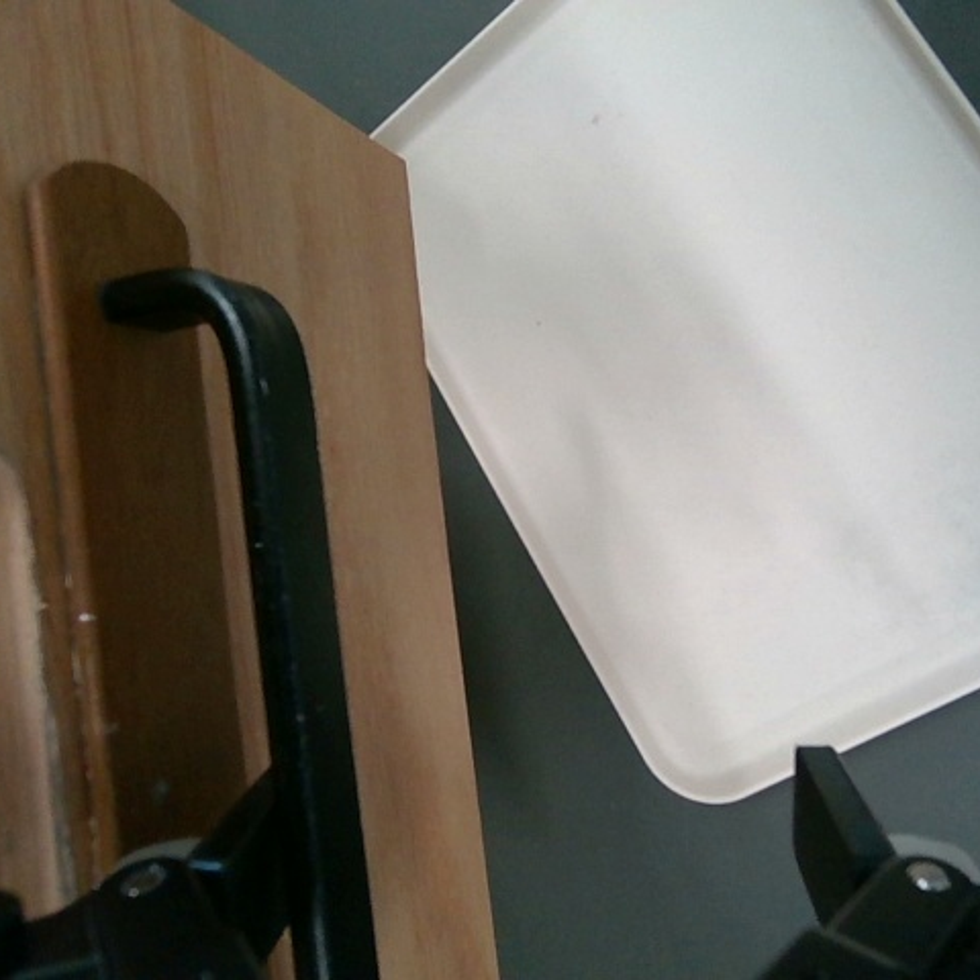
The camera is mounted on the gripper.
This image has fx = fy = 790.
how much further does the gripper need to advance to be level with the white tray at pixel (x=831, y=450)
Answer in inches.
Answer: 8.0 inches.
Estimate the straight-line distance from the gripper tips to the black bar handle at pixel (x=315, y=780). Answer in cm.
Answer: 4.8 centimetres.
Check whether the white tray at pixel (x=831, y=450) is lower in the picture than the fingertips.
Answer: No.
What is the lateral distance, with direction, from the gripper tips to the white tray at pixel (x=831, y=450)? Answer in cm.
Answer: Right by 11.0 centimetres.
